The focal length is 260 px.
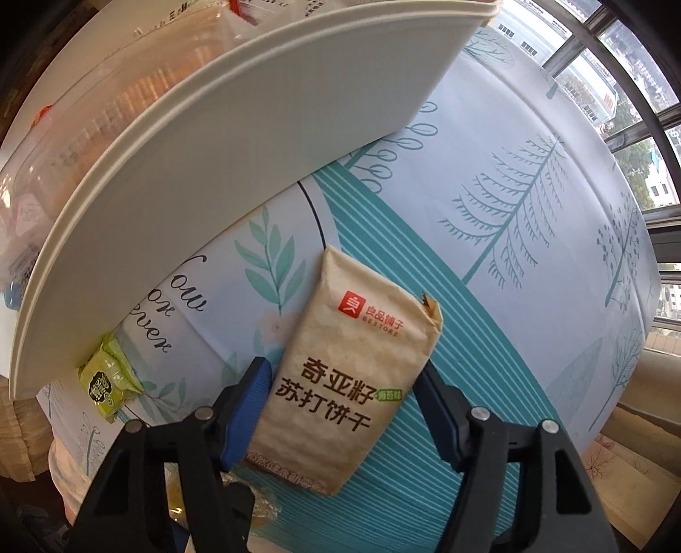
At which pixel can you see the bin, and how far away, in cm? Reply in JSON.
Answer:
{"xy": [213, 149], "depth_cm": 5.4}

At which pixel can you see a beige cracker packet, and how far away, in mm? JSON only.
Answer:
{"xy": [353, 374], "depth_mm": 107}

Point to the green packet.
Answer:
(109, 387)

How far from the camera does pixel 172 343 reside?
0.124 metres

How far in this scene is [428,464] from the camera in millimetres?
129

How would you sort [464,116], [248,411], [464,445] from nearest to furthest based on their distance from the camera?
[464,445] → [248,411] → [464,116]

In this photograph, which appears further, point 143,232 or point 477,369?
point 477,369

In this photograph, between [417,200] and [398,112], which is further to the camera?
[417,200]

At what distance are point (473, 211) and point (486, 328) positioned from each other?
0.063 meters

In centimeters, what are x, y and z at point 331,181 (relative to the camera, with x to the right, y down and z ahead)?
(-0.5, -5.4, 11.9)

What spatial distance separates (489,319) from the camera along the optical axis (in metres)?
0.123

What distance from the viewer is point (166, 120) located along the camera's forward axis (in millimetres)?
34

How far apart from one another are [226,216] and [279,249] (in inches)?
1.20

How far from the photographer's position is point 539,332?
0.407 ft

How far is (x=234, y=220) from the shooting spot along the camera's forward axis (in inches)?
4.47

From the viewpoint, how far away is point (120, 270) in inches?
2.86

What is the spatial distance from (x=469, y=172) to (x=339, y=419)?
0.467ft

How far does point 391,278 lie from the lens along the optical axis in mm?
122

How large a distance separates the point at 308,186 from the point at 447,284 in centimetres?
8.4

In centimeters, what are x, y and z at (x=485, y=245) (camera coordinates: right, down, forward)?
(7.6, -2.5, 12.1)
